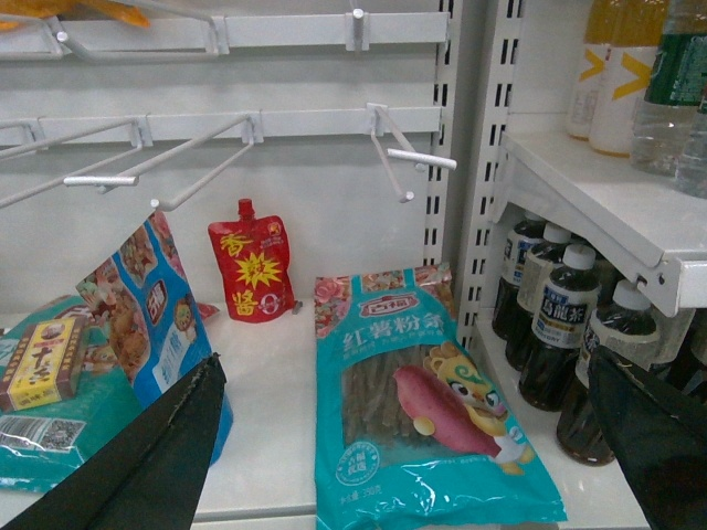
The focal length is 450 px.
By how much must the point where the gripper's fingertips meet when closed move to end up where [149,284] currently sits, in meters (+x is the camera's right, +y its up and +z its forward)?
(-0.187, 0.014, 0.272)

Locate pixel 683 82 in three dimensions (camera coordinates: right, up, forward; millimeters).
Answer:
(269, 161, 369)

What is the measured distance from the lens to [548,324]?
501 millimetres

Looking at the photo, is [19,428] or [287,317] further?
[287,317]

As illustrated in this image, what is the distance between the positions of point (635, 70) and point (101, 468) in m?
0.517

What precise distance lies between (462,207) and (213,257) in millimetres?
377

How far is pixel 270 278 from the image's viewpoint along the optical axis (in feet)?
2.015

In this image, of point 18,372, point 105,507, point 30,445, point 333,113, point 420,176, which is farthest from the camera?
point 420,176

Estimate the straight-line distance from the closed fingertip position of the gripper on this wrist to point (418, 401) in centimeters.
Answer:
34.8

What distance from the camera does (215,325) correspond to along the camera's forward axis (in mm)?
628

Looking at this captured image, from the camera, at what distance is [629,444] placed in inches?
3.44

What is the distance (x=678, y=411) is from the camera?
0.076m

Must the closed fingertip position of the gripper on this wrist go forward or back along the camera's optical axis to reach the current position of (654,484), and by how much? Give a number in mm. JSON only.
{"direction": "back", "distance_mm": 18}

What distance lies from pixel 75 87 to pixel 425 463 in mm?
557

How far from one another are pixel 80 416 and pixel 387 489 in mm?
287

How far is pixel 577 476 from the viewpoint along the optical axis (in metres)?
0.471

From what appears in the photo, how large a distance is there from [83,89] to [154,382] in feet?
1.238

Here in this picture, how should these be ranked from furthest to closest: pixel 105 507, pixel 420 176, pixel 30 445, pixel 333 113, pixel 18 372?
1. pixel 420 176
2. pixel 333 113
3. pixel 18 372
4. pixel 30 445
5. pixel 105 507

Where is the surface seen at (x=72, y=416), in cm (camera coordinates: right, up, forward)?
(-26.7, -13.2, 40.5)

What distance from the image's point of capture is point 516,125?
1.903 ft

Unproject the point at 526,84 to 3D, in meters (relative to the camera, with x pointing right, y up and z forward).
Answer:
(0.206, 0.239, 0.555)

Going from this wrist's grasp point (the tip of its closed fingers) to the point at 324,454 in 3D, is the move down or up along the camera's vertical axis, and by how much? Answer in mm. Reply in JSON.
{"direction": "down", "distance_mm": 146}

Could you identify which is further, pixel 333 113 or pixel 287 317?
pixel 287 317

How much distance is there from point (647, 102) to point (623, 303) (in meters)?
0.186

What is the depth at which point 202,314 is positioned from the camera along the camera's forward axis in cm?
60.7

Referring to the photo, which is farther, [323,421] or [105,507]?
[323,421]

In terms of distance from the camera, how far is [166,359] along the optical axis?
1.216 feet
